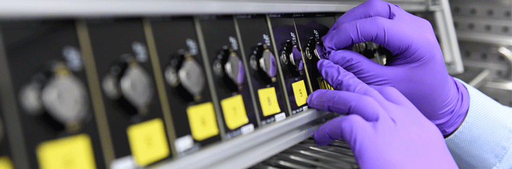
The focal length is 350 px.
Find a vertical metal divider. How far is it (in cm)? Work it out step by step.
Position in the image: (159, 84)
Edges: (145, 17), (175, 156)
Apparent size = √((175 − 145)² + (156 − 17)²) = 142 px
Physical size ≈ 11.5 cm
Depth = focal length × physical size ÷ apparent size = 350 × 11.5 ÷ 142 = 28.3 cm
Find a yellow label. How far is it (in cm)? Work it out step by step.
Position in the image: (202, 121)
Edges: (199, 104), (205, 138)
Apparent size = √((205 − 199)² + (138 − 104)²) = 35 px
Physical size ≈ 3.1 cm
Depth = focal length × physical size ÷ apparent size = 350 × 3.1 ÷ 35 = 31.0 cm
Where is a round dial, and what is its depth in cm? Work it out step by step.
Position in the image: (56, 95)
Edges: (23, 86), (88, 103)
Apparent size = √((88 − 23)² + (103 − 86)²) = 67 px
Physical size ≈ 4.4 cm
Depth = focal length × physical size ÷ apparent size = 350 × 4.4 ÷ 67 = 23.0 cm
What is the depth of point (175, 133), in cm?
28.3
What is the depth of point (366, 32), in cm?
44.0
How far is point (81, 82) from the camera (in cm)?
24.1
